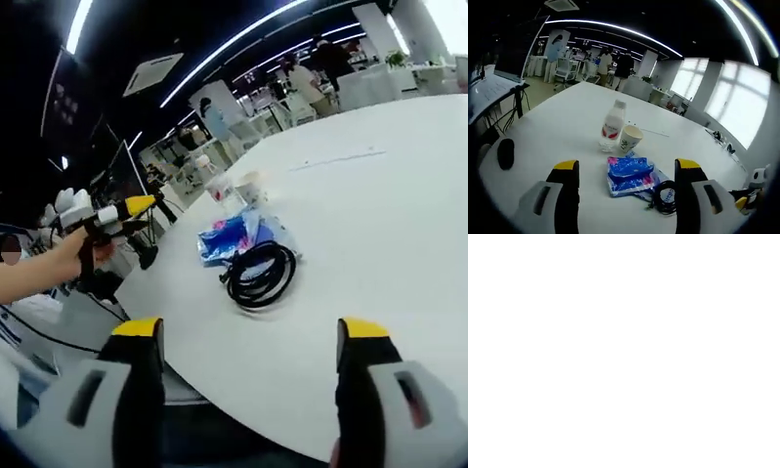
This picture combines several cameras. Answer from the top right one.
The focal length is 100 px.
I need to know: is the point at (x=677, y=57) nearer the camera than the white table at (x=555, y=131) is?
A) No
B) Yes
A

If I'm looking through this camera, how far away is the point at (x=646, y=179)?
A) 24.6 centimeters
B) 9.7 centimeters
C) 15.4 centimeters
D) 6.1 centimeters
A

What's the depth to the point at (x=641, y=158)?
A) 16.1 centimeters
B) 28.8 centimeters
B

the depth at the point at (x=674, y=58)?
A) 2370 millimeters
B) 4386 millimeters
B

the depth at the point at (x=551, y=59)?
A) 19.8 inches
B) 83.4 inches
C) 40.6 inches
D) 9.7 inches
B

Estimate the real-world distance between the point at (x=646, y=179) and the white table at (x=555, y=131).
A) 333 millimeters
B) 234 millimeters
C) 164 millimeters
A

